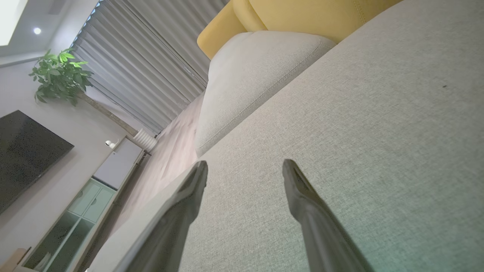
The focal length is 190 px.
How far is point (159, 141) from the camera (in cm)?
327.3
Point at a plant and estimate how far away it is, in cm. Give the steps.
Location: (60, 75)
Opposite edges: (42, 101), (73, 61)
Apparent span = √((73 − 42)² + (101 − 61)²) = 51 px
Real span ≈ 70.6 cm
Distance = focal length × real span / apparent span = 190 × 70.6 / 51 = 263.0 cm
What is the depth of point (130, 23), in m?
2.859
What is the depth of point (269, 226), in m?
0.178
